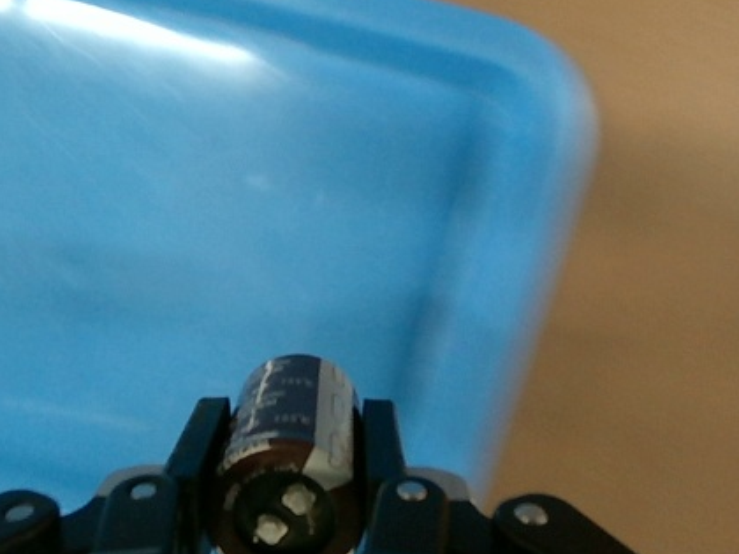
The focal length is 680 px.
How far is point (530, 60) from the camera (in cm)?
22.3
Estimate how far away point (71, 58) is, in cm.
24.9
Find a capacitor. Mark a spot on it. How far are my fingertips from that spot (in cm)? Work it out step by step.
Where the fingertips would meet: pixel (293, 464), depth ≈ 16.4 cm
Capacitor: pixel (285, 514), depth ≈ 12.6 cm
Ahead = object depth - fingertip depth = 12.6 - 16.4 = -3.8 cm
Right of the fingertips ≈ 0.1 cm
Down from the fingertips ≈ -0.5 cm
Total distance = sqrt(ahead^2 + right^2 + down^2) = sqrt((-3.8)^2 + 0.1^2 + (-0.5)^2) = 3.8 cm
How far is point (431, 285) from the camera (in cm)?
26.2
